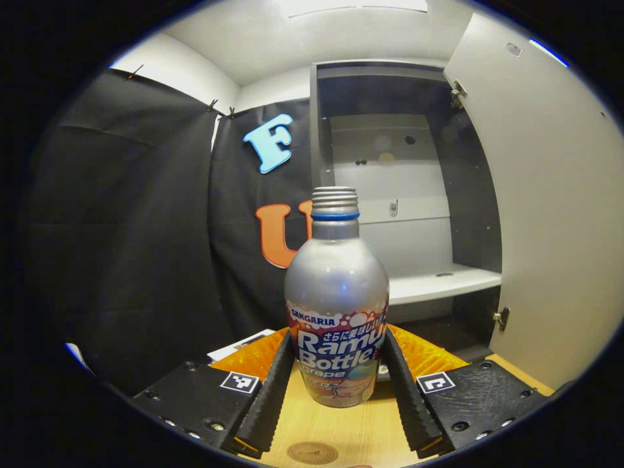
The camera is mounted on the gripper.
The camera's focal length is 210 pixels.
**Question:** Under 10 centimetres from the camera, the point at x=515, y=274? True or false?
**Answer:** false

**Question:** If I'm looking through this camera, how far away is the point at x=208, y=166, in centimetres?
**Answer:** 85.8 centimetres

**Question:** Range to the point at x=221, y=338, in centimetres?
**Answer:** 75.8 centimetres

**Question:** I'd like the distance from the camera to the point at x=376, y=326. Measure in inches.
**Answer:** 3.7 inches

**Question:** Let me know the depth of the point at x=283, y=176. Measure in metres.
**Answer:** 0.850 metres

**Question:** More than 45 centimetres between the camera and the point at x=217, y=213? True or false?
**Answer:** true

